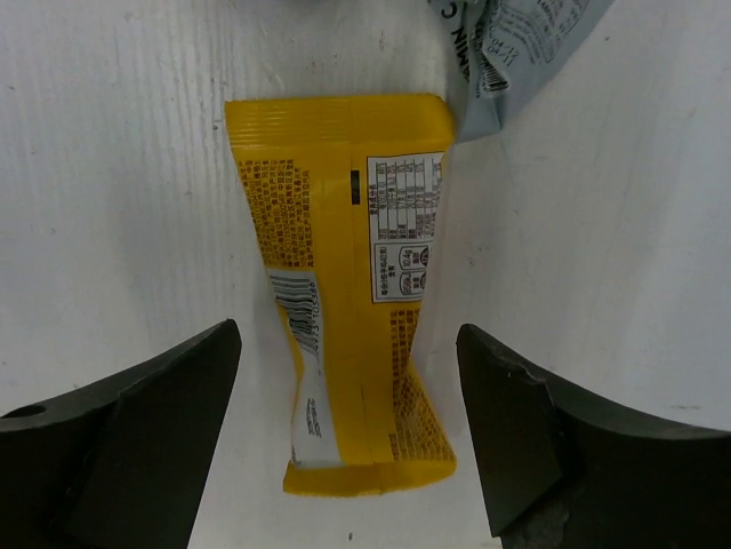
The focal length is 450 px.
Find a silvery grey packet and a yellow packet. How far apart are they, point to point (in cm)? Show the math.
Silvery grey packet: at (511, 42), depth ≈ 11.5 cm
Yellow packet: at (340, 172), depth ≈ 11.9 cm
Difference in the image plane ≈ 5.5 cm
Depth difference = 11.9 - 11.5 = 0.4 cm
Distance = √(difference in the image plane² + depth difference²) = √(5.5² + 0.4²) = 5.5 cm
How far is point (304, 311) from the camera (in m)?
0.132
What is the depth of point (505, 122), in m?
0.135
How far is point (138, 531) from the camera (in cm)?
8.5
